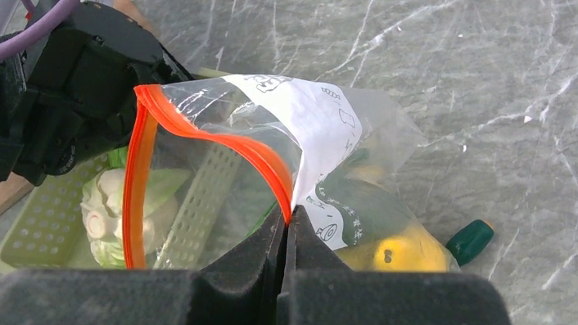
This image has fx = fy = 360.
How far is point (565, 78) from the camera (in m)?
0.39
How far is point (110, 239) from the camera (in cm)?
38.0
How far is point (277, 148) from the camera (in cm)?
12.7
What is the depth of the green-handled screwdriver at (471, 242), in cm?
33.6
